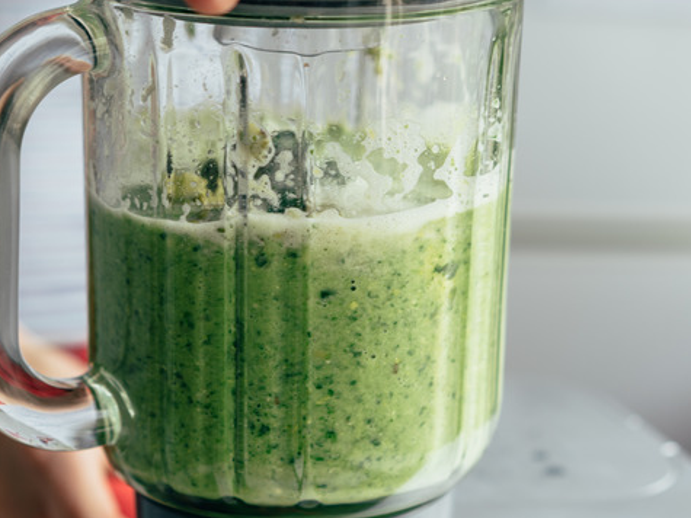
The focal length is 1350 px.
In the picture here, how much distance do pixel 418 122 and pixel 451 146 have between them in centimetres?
2

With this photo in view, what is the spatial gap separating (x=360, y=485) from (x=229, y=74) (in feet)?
0.45

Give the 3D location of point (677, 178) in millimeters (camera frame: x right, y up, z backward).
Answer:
(380, 93, -1598)

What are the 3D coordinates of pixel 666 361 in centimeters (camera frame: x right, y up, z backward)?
(38, -12, -164)

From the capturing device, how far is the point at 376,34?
0.40 metres

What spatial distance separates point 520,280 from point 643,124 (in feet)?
0.75

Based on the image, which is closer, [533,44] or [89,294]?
[89,294]

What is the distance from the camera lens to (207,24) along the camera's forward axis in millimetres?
403

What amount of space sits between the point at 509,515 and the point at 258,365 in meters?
0.19

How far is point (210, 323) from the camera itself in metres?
0.42

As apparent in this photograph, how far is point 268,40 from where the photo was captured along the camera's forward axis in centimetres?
40

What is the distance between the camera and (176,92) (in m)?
0.42

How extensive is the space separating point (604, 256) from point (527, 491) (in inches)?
42.0

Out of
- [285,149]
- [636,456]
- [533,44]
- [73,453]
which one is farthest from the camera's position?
[533,44]

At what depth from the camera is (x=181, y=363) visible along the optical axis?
1.40 ft

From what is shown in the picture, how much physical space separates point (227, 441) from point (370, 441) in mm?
45

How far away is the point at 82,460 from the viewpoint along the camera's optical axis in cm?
51

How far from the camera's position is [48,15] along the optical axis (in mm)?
413

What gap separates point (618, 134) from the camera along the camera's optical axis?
62.1 inches

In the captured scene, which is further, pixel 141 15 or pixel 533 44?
pixel 533 44

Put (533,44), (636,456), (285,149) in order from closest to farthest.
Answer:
(285,149), (636,456), (533,44)

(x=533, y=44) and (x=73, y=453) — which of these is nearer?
(x=73, y=453)

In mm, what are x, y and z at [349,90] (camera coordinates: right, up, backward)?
(1, 50, -403)
